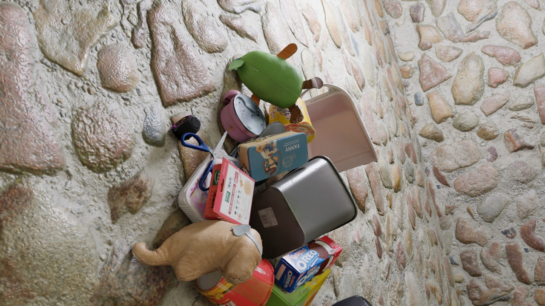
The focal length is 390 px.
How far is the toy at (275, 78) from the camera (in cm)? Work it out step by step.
Opposite edges: (246, 53), (301, 121)
True span ≈ 23.6 cm
Span in pixels = √((301 − 246)² + (121 − 53)²) = 87 px
Depth = focal length × true span ÷ span in pixels = 390 × 23.6 ÷ 87 = 105.8 cm
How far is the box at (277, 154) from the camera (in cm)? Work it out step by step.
Opposite edges: (239, 165), (307, 142)
True span ≈ 17.1 cm
Span in pixels = √((307 − 239)² + (165 − 142)²) = 72 px
Depth = focal length × true span ÷ span in pixels = 390 × 17.1 ÷ 72 = 92.6 cm
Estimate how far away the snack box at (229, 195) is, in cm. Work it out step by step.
Opposite edges: (225, 157), (213, 219)
True span ≈ 12.8 cm
Span in pixels = √((225 − 213)² + (219 − 157)²) = 63 px
Depth = focal length × true span ÷ span in pixels = 390 × 12.8 ÷ 63 = 79.2 cm
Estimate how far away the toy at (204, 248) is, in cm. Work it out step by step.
Opposite edges: (132, 246), (261, 254)
True span ≈ 23.2 cm
Span in pixels = √((261 − 132)² + (254 − 246)²) = 129 px
Depth = focal length × true span ÷ span in pixels = 390 × 23.2 ÷ 129 = 70.1 cm
